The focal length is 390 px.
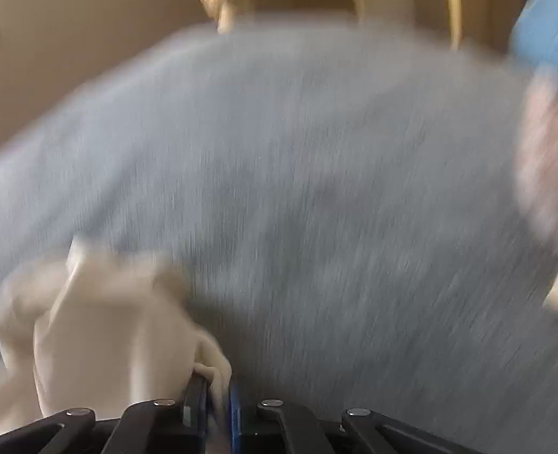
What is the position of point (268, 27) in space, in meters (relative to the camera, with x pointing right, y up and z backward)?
(-0.005, 0.265, -0.485)

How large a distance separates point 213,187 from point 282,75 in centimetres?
16.4

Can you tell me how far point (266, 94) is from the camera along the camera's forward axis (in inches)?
13.81

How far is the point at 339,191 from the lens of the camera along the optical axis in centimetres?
24.5

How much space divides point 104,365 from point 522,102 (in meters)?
0.352

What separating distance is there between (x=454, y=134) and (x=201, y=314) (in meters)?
0.213

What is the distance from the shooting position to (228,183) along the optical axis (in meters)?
0.272

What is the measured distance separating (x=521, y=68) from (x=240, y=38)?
32.9cm

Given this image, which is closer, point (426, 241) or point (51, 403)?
point (51, 403)

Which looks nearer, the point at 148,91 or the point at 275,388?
the point at 275,388

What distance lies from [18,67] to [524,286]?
113.5 centimetres

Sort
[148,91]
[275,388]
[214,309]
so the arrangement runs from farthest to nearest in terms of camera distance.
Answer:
[148,91]
[214,309]
[275,388]

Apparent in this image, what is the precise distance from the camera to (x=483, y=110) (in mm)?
281

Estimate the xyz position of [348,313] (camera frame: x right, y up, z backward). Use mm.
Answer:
(33, -40, -186)

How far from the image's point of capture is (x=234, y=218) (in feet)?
0.809

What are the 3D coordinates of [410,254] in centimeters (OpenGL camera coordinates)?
(6.9, -1.2, -20.3)

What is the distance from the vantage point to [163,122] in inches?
14.09

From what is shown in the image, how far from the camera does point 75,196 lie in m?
0.313

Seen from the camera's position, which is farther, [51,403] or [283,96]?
[283,96]

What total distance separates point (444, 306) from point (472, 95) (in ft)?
0.690

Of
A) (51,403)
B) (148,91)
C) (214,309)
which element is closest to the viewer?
(51,403)

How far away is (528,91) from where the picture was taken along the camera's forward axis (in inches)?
11.64

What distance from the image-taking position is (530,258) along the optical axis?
0.607ft
